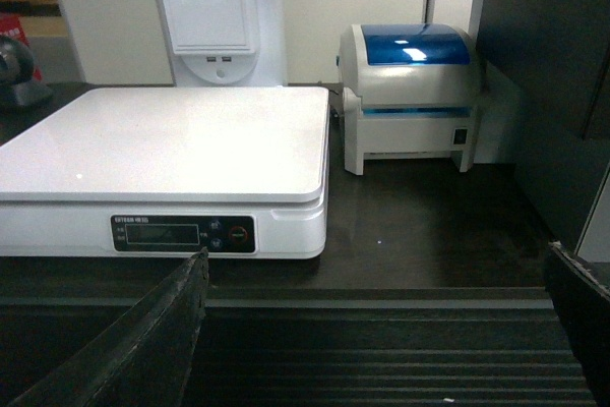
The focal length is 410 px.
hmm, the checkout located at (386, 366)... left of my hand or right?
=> right
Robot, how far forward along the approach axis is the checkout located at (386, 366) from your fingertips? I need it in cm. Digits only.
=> 19.3
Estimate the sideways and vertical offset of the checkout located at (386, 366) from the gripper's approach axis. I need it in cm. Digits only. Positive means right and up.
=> [4.4, -32.1]
